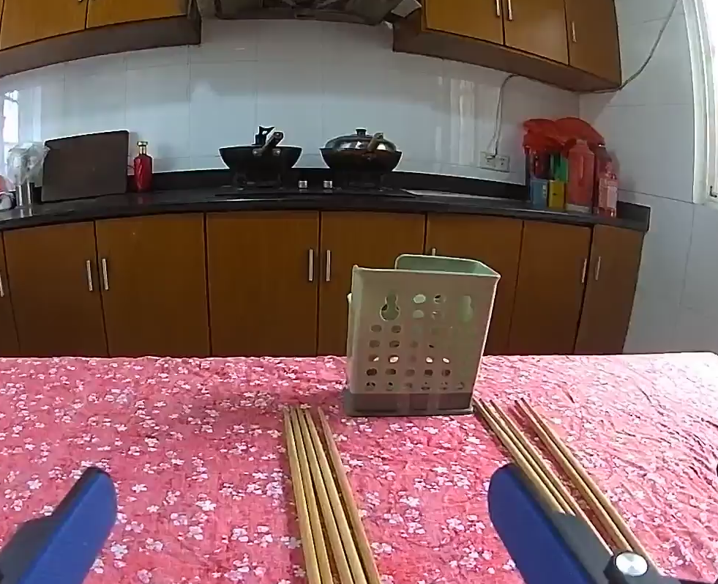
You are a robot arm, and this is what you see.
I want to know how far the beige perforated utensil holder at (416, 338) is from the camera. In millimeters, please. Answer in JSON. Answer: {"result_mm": 401}
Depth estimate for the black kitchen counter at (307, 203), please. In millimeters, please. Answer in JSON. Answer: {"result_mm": 1453}
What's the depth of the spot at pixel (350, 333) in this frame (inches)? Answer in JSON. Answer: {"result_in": 16.2}
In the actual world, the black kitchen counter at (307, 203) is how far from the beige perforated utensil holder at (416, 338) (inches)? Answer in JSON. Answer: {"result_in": 44.2}
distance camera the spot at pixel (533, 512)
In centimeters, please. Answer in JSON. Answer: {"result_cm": 8.4}
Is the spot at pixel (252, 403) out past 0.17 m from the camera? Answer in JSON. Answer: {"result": true}
